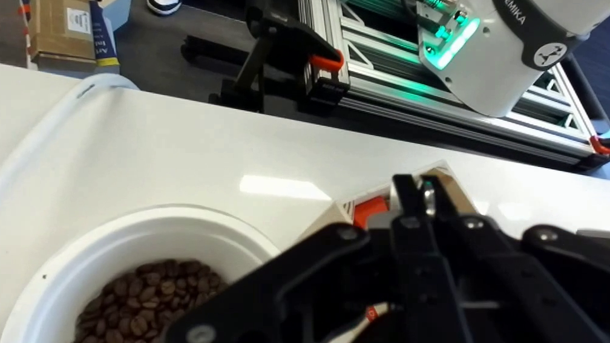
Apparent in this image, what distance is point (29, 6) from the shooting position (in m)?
1.174

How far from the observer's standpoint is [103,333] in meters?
0.259

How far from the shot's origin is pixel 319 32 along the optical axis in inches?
19.93

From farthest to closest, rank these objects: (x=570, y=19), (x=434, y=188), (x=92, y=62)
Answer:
(x=92, y=62) > (x=570, y=19) > (x=434, y=188)

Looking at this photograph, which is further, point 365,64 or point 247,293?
point 365,64

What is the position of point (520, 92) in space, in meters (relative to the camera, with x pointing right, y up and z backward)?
(0.277, 0.101, -0.551)

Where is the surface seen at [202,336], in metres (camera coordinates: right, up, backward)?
(-0.019, -0.031, -0.087)

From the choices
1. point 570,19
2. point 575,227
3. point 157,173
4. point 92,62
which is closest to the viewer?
point 157,173

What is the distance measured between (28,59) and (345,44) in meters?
0.959

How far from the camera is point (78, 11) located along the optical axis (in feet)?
3.885

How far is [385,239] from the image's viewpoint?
0.415 feet

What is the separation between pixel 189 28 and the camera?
157.2 cm

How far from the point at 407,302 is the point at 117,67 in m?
1.267

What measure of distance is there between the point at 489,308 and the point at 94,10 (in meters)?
1.404

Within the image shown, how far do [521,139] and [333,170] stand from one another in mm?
332

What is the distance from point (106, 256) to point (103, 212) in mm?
63

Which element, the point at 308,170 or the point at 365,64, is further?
the point at 365,64

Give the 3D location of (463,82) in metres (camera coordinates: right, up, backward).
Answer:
(0.201, 0.113, -0.547)

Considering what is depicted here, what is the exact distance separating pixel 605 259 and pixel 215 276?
0.774 ft

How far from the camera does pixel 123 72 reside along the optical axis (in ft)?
4.500

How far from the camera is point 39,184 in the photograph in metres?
0.300

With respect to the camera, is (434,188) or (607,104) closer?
(434,188)

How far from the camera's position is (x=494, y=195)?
488 mm
